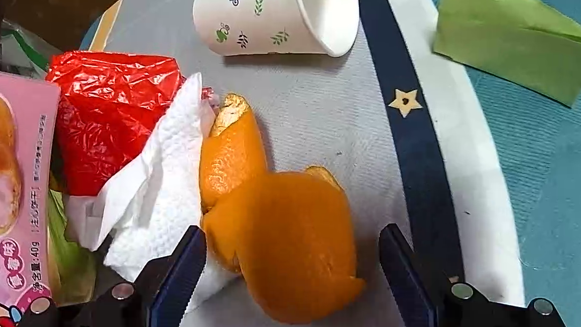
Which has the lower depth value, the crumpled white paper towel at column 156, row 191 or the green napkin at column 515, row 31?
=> The green napkin
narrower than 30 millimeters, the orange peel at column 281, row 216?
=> Nope
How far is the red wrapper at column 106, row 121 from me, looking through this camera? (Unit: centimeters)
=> About 13.8 centimeters
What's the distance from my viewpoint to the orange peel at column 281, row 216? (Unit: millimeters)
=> About 108 millimeters
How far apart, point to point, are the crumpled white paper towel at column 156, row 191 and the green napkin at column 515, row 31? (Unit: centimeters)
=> About 17.3 centimeters
